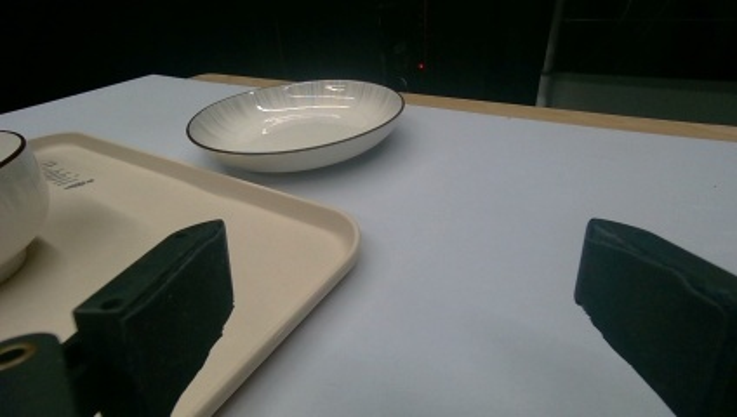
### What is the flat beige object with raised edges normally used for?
Carrying or serving food and dishes.

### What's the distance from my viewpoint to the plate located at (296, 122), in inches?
14.6 in, roughly.

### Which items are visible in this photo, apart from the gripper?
A beige tray, a shallow white dish with a dark rim, and part of a white bowl are visible on a table with a pale surface.

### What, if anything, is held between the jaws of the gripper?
Nothing; the jaws are open and empty.

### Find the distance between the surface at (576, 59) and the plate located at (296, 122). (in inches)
Straight line: 58.0 in.

